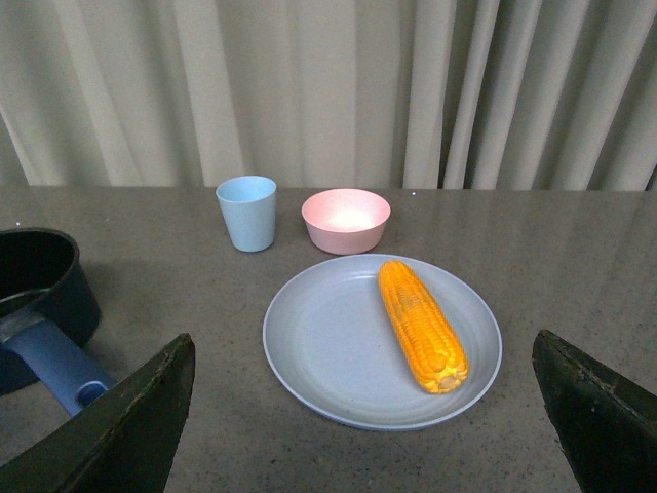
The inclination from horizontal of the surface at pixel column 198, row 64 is 87 degrees.
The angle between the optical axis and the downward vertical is 57 degrees.
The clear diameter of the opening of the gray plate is 21 cm.
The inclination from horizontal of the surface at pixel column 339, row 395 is 4 degrees.
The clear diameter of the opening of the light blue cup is 7 cm.
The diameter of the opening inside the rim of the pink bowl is 11 cm.
